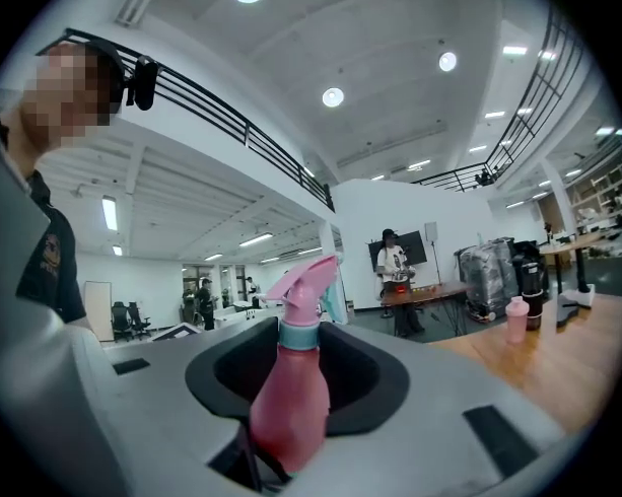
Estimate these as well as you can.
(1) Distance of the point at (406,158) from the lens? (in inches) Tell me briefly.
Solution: The z-distance from the camera to the point at (406,158) is 195.0 in.
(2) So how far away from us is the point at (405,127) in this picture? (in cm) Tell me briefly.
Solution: The point at (405,127) sits 365.7 cm from the camera.
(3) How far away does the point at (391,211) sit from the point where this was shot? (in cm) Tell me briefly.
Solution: The range from the camera to the point at (391,211) is 323.0 cm.
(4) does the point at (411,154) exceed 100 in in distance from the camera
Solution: yes
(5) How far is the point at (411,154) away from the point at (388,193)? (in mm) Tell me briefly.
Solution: The point at (411,154) and the point at (388,193) are 3376 mm apart.
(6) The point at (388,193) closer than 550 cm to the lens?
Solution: yes
